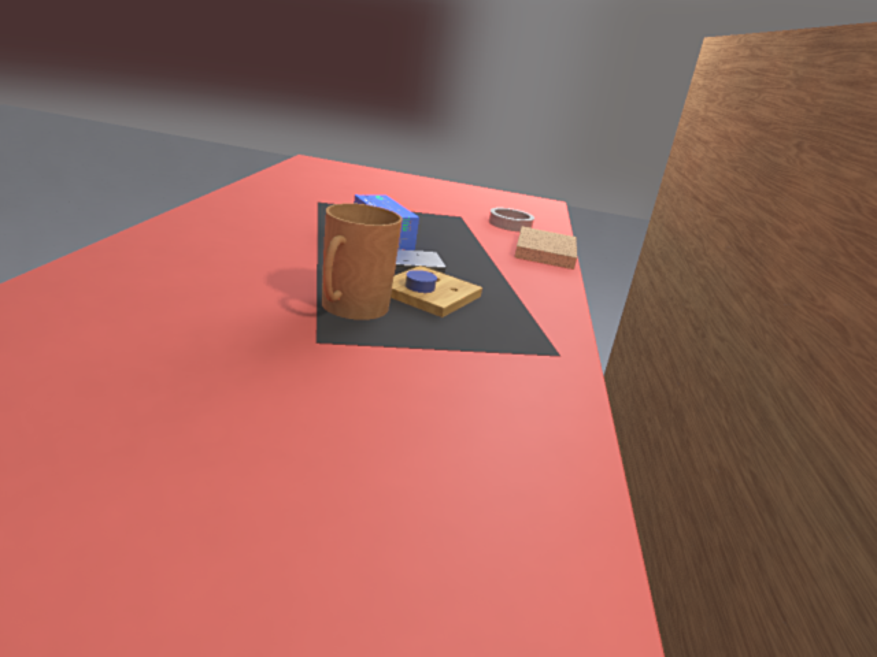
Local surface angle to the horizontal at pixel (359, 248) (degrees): 89
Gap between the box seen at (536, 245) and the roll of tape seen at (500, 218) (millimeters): 40
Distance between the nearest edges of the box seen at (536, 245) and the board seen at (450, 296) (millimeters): 218
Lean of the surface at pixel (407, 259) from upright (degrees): 88
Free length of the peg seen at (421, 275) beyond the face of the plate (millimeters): 17
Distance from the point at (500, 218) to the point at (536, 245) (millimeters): 175
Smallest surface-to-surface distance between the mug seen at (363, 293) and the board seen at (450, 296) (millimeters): 15
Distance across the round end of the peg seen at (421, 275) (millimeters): 43
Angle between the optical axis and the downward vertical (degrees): 65
